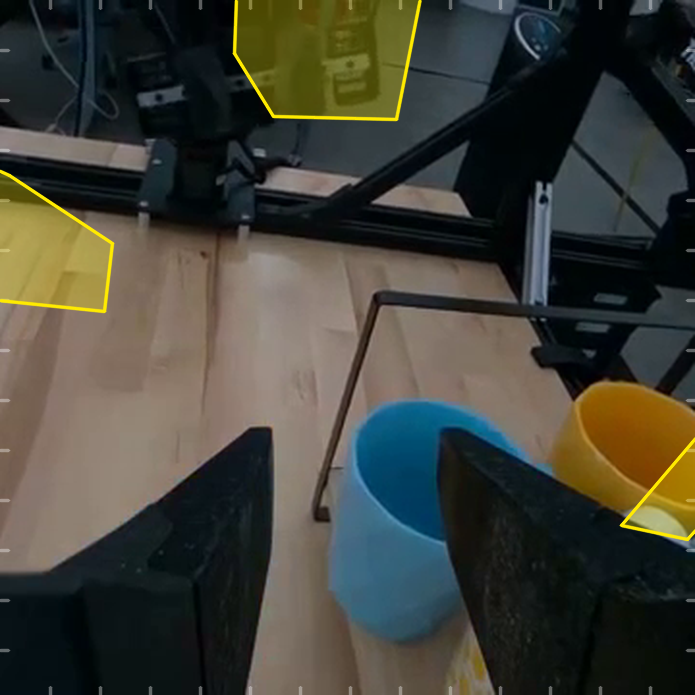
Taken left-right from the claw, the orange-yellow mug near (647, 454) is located 0.185m right.
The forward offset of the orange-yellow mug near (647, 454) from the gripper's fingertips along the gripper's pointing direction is 0.223m.
